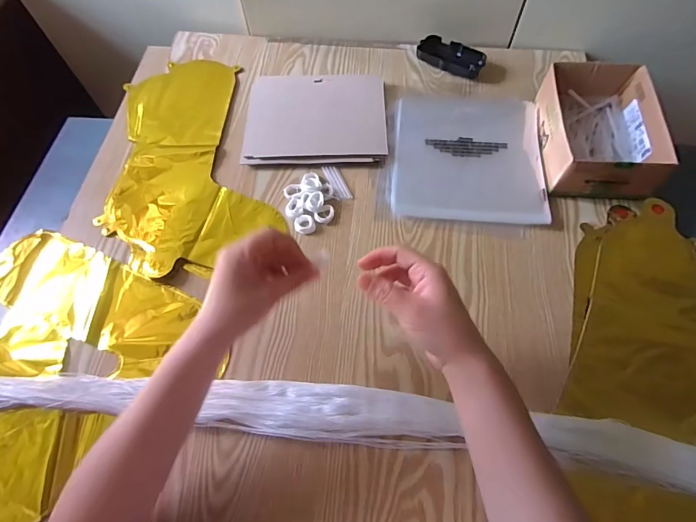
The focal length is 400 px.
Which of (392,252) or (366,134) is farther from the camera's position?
(366,134)

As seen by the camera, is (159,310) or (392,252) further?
(159,310)

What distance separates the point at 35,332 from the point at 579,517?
23.45 inches

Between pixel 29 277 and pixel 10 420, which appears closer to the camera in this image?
pixel 10 420

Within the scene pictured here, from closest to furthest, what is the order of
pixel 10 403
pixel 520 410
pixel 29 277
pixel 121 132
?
pixel 520 410 → pixel 10 403 → pixel 29 277 → pixel 121 132

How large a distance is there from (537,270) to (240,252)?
1.227 feet

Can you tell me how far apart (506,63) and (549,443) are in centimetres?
59.8

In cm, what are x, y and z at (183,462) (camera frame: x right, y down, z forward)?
(-17.3, 21.2, 41.7)

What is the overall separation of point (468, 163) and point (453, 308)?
33.3 centimetres

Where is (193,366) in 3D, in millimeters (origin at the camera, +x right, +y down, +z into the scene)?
(-129, 88, 331)

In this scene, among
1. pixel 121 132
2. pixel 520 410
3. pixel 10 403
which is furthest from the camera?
pixel 121 132

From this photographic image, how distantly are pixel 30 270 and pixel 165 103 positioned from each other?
1.076 ft

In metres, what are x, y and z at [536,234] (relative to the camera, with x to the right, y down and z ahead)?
(0.246, -0.035, 0.530)

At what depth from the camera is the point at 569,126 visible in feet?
1.948

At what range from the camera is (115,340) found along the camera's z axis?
0.478 m

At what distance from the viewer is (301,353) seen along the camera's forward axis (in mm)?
465

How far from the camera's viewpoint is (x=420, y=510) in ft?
1.291

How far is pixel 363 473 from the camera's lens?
40.9 centimetres

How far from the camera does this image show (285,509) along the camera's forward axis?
39.6 cm

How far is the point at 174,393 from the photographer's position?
0.329 m

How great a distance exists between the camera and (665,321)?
477 mm

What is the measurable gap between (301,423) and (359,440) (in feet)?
0.209

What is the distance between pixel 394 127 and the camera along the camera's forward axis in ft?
1.989
